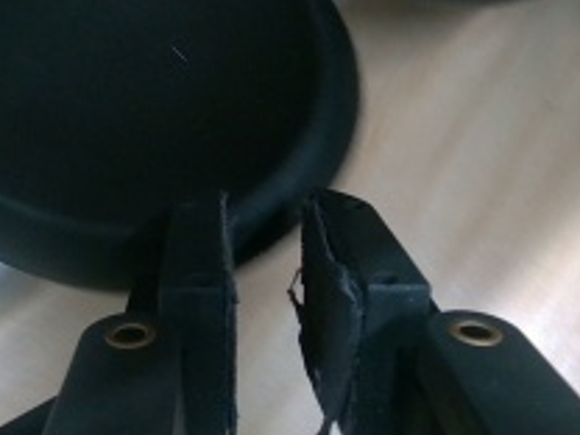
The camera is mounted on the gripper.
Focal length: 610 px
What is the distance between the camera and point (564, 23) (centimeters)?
Roughly 17 cm.
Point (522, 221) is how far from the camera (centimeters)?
Point (522, 221) sits about 16 cm away.
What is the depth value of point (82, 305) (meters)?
Roughly 0.13 m.
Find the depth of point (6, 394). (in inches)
5 in or so.
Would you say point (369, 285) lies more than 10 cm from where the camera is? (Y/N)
N
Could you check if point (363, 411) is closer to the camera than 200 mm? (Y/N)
Y
